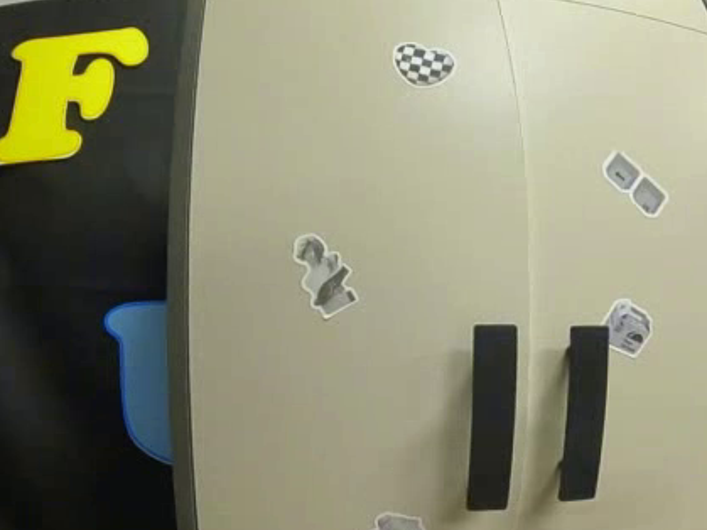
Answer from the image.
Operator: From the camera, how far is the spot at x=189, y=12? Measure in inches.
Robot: That's 16.5 in.
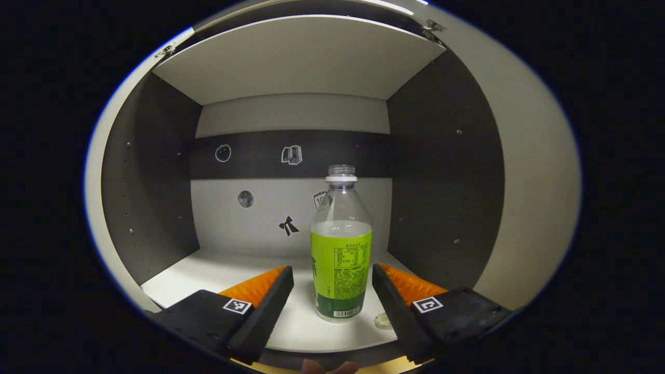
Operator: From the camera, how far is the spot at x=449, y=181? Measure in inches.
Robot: That's 7.6 in.
